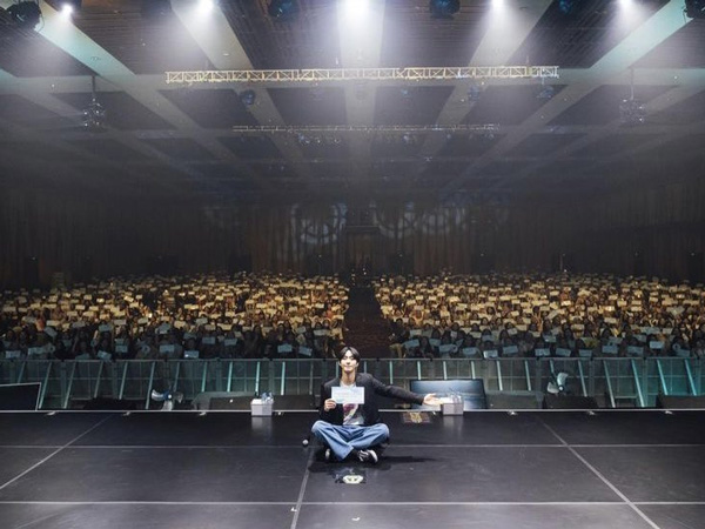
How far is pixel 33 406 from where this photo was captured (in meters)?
9.85

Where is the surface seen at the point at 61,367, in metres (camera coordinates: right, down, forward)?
(-5.30, 1.87, 11.41)

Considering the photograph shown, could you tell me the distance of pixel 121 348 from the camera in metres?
13.4

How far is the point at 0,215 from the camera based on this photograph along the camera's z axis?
26688mm

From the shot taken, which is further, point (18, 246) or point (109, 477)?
point (18, 246)

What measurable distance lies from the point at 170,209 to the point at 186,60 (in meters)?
29.1

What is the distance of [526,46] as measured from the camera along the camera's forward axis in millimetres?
11289

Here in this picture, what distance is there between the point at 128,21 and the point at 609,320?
12418mm

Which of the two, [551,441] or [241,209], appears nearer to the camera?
[551,441]

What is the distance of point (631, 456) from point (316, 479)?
3.37m

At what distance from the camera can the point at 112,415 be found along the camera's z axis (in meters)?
8.83

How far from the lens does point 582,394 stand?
1130cm

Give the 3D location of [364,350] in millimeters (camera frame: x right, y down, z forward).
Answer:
(338, 2366, 17141)

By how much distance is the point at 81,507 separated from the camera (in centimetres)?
539

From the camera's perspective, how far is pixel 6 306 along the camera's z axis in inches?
749

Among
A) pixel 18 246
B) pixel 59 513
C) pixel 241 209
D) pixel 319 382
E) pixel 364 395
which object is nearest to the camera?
pixel 59 513

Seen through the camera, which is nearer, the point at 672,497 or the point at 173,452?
the point at 672,497

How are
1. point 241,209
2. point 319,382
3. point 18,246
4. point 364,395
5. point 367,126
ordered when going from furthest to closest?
point 241,209, point 18,246, point 367,126, point 319,382, point 364,395

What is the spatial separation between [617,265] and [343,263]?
16.0m

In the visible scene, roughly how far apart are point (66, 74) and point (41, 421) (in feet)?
25.5

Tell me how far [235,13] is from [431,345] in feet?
26.1

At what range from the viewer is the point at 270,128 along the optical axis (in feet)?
61.4

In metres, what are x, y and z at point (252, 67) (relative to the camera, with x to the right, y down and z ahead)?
(-2.02, -3.95, 12.57)
